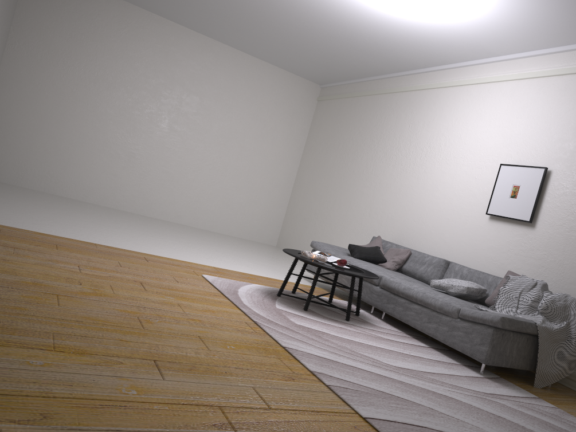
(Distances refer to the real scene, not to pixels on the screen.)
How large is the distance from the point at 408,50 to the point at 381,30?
57 centimetres

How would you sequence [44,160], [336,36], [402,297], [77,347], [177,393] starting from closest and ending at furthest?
1. [177,393]
2. [77,347]
3. [402,297]
4. [336,36]
5. [44,160]

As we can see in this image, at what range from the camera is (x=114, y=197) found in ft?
27.7

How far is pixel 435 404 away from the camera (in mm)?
2828

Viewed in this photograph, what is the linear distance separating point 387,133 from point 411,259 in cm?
237

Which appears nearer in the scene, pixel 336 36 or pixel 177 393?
pixel 177 393

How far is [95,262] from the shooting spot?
13.4ft

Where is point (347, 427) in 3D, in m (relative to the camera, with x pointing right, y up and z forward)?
(0.26, -0.93, 2.21)

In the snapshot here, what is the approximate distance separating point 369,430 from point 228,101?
7.53 meters

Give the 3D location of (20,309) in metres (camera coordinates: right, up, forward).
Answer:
(-1.32, -0.47, 2.58)

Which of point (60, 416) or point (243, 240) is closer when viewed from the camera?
point (60, 416)

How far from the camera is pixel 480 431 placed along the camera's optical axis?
2.59 meters

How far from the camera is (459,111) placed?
6293mm

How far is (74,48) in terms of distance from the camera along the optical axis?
7877 mm

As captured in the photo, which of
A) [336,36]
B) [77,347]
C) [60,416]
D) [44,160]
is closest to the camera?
[60,416]

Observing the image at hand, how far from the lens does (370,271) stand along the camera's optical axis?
527 cm

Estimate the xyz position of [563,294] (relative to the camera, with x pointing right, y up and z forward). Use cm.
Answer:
(234, -67, 423)

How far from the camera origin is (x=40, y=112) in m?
7.81

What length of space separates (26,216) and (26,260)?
6.73ft

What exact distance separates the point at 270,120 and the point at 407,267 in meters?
4.59

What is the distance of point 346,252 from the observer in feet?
20.9

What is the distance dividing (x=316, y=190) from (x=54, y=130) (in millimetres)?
4292

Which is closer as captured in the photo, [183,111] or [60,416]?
[60,416]
